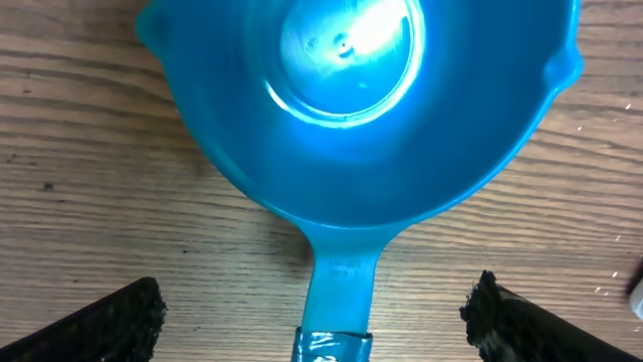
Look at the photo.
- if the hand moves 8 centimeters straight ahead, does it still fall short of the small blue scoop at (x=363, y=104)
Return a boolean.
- false
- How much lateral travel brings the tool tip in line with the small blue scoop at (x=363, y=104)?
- 0.015 meters to the right
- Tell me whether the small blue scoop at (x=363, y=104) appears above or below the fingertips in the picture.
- above
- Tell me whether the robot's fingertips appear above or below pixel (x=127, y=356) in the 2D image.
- above
